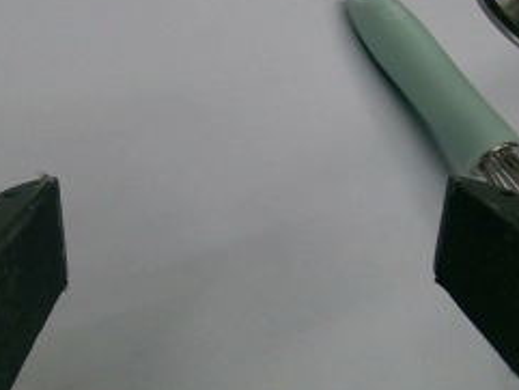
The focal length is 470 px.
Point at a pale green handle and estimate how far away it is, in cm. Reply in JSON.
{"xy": [470, 130], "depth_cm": 17.6}
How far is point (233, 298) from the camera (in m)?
0.15
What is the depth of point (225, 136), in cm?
18.9
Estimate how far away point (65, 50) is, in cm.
20.5
